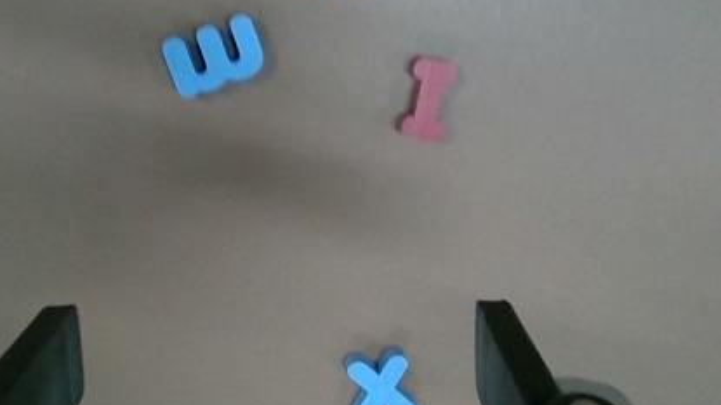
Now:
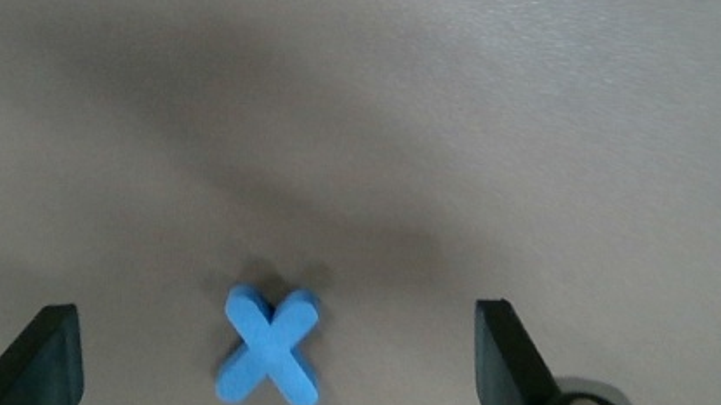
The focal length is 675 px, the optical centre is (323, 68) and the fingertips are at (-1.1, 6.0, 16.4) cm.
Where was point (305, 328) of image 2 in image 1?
[402, 371]
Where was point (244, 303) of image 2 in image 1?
[358, 365]
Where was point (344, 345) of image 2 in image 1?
[431, 376]
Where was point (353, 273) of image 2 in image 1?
[425, 330]
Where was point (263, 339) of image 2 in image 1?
[376, 384]
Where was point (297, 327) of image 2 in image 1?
[396, 372]
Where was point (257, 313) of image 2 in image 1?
[368, 369]
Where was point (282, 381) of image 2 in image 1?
out of view
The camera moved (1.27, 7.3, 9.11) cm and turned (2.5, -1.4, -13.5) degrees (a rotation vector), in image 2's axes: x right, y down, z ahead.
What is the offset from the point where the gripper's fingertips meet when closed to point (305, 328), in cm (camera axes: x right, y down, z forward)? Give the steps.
Match in image 1: (402, 371)
Lens distortion: small
Without the rotation = (402, 371) rotated by (-2.5, 1.4, 13.5) degrees = (342, 420)
Shift in y = 420 - 328 = 92 px
Pixels from centre = 420 - 68 = 352 px
Depth = (focal length * move down - pixels from centre * move ahead) / shift = (675 * 7.3 - 352 * 9.11) / 92 = (4927.5 - 3206.72) / 92 = 1720.78 / 92 = 18.7 cm
Right of the camera = (x - centre x) * depth / focal length = (305 - 323) * 18.7 / 675 = -0.5 cm
Down from the camera = (y - centre y) * depth / focal length = (328 - 68) * 18.7 / 675 = 7.2 cm
From the fingertips = (right, down, depth) - fingertips = (-0.5, 7.2, 18.7) - (-1.1, 6.0, 16.4) = (0.6, 1.2, 2.3) cm
Between the fingers? no
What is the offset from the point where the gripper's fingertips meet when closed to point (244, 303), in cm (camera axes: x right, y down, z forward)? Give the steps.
Match in image 1: (358, 365)
Lens distortion: small
Without the rotation = (358, 365) rotated by (-2.5, 1.4, 13.5) degrees = (300, 403)
Shift in y = 403 - 303 = 100 px
Pixels from centre = 403 - 68 = 335 px
Depth = (focal length * move down - pixels from centre * move ahead) / shift = (675 * 7.3 - 335 * 9.11) / 100 = (4927.5 - 3051.85) / 100 = 1875.65 / 100 = 18.8 cm
Right of the camera = (x - centre x) * depth / focal length = (244 - 323) * 18.8 / 675 = -2.2 cm
Down from the camera = (y - centre y) * depth / focal length = (303 - 68) * 18.8 / 675 = 6.5 cm
From the fingertips = (right, down, depth) - fingertips = (-2.2, 6.5, 18.8) - (-1.1, 6.0, 16.4) = (-1.1, 0.5, 2.4) cm
Between the fingers? no
